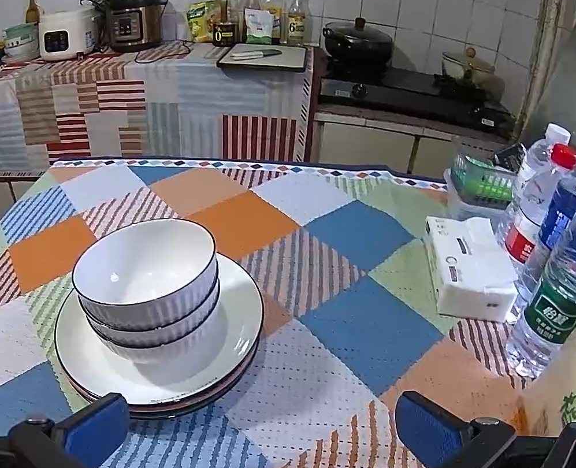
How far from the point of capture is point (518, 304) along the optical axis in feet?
1.463

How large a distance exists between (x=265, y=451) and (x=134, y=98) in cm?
134.8

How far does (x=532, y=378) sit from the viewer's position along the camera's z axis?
1.295ft

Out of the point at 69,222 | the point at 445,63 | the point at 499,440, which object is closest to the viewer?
the point at 499,440

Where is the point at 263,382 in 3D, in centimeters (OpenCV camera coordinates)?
(-2.2, 13.9, 38.8)

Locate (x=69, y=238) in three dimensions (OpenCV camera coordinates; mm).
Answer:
(-311, -2, 561)

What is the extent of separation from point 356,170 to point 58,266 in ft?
1.678

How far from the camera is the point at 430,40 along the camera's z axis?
1.608 meters

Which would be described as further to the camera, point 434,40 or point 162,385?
point 434,40

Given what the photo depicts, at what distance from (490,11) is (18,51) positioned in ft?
6.536

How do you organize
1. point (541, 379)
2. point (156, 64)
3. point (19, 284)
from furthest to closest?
1. point (156, 64)
2. point (19, 284)
3. point (541, 379)

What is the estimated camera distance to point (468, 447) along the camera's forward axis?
2.87 inches

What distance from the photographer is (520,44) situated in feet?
4.652

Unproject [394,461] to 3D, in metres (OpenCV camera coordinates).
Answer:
(0.095, 0.191, 0.325)

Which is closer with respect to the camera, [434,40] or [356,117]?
[356,117]

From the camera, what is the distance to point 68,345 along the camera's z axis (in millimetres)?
358

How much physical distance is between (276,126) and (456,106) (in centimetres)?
63.7

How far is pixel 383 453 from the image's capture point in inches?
13.01

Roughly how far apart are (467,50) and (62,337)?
1.631m

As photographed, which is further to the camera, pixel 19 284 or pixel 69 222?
pixel 69 222

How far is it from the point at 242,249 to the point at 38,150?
137.1cm

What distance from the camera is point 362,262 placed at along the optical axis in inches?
21.53

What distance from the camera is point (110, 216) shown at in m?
0.608
